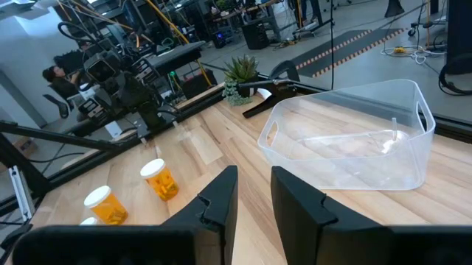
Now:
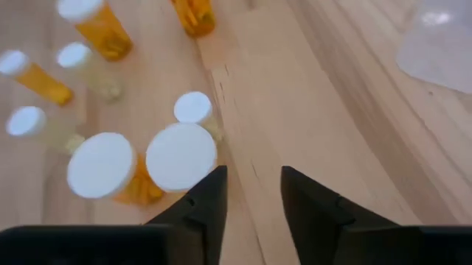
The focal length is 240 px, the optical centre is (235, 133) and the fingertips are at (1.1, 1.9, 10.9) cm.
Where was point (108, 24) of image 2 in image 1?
[112, 205]
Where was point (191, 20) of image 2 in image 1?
[163, 191]
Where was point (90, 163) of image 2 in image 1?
out of view
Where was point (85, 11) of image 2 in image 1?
[98, 199]
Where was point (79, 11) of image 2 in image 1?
[94, 200]
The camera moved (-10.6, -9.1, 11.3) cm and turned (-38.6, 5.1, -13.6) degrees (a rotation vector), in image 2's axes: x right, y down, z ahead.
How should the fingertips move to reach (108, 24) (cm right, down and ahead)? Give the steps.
Match in image 1: (112, 205)
Lens distortion: small
Without the rotation = (112, 205) rotated by (38.6, -5.1, 13.6) degrees = (78, -3)
Disparity in x = 78 - 108 = -30 px
Pixels from centre = 78 - 235 = -157 px
Depth = (focal length * move right - pixels from centre * move ahead) / disparity = (240 * (-10.6) - (-157) * 11.3) / (-30) = (-2544 - (-1774.1)) / (-30) = -769.9 / (-30) = 25.7 cm
Right of the camera ≈ -13.8 cm
Down from the camera ≈ -11.8 cm
Offset = (right, down, depth) - fingertips = (-13.8, -11.8, 25.7) - (1.1, 1.9, 10.9) = (-14.9, -13.7, 14.8) cm
Would closing now pinch that exact spot? no
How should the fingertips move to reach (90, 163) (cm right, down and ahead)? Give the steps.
Match in image 1: out of view, so can't triangulate
Depth by eye ≈ 15.4 cm
Right of the camera = (x - centre x) * depth / focal length = (90 - 235) * 15.4 / 240 = -9.3 cm
Down from the camera = (y - centre y) * depth / focal length = (163 - 133) * 15.4 / 240 = 1.9 cm
Offset = (right, down, depth) - fingertips = (-9.3, 1.9, 15.4) - (1.1, 1.9, 10.9) = (-10.4, 0.0, 4.5) cm
Would closing now pinch that exact spot? no
